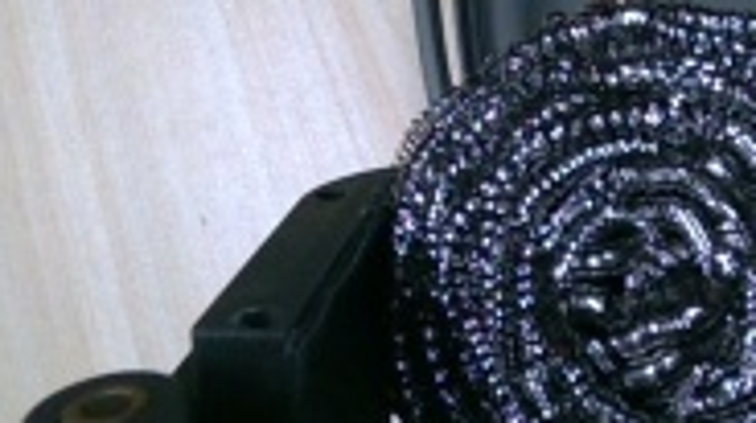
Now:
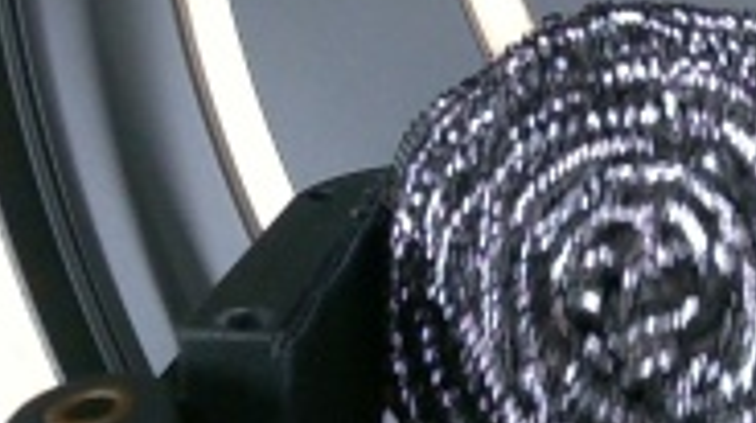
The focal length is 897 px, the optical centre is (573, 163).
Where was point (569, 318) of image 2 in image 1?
moved
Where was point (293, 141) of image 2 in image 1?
hidden
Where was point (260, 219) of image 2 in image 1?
hidden
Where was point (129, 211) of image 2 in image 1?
hidden
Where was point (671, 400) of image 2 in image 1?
moved
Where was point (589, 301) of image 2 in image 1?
moved
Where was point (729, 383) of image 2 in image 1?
moved
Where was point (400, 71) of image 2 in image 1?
hidden
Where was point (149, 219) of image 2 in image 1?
hidden
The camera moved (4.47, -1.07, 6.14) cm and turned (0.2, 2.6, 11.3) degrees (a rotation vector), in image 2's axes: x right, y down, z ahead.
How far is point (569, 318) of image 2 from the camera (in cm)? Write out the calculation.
In image 1: it moved, so can't triangulate
Estimated depth ≈ 6.7 cm
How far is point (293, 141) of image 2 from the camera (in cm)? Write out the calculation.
In image 1: hidden, so can't triangulate
Estimated depth ≈ 12.7 cm
